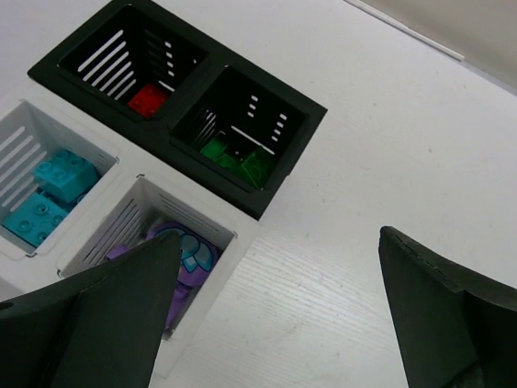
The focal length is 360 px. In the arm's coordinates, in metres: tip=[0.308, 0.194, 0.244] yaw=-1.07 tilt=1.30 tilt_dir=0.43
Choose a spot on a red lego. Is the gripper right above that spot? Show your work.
Red lego: at (150, 98)
Spot straight below the gripper: (234, 302)
Error right in the image ≈ -0.094 m
Error up in the image ≈ 0.178 m
Image right, in the arm's axes = (cos(yaw), sin(yaw)) = (cos(-1.07), sin(-1.07)) = (0.480, -0.877)
Image up, in the arm's axes = (-sin(yaw), cos(yaw)) = (0.877, 0.480)
Move = error right × image right + error up × image up = -0.094 × (0.480, -0.877) + 0.178 × (0.877, 0.480) = (0.111, 0.168) m
Target = tip + move = (0.308, 0.194) + (0.111, 0.168) = (0.419, 0.362) m
Length of the move = √(0.111² + 0.168²) = 0.201 m
Lined up (within 0.02 m)? 0.201 ≥ 0.02, so no
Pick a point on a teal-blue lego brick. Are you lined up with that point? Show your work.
Teal-blue lego brick: at (34, 221)
Spot straight below the gripper: (234, 302)
Error right in the image ≈ -0.158 m
Error up in the image ≈ 0.047 m
Image right, in the arm's axes = (cos(yaw), sin(yaw)) = (cos(-1.07), sin(-1.07)) = (0.480, -0.877)
Image up, in the arm's axes = (-sin(yaw), cos(yaw)) = (0.877, 0.480)
Move = error right × image right + error up × image up = -0.158 × (0.480, -0.877) + 0.047 × (0.877, 0.480) = (-0.035, 0.161) m
Target = tip + move = (0.308, 0.194) + (-0.035, 0.161) = (0.273, 0.355) m
Length of the move = √((-0.035)² + 0.161²) = 0.165 m
Lined up (within 0.02 m)? 0.165 ≥ 0.02, so no
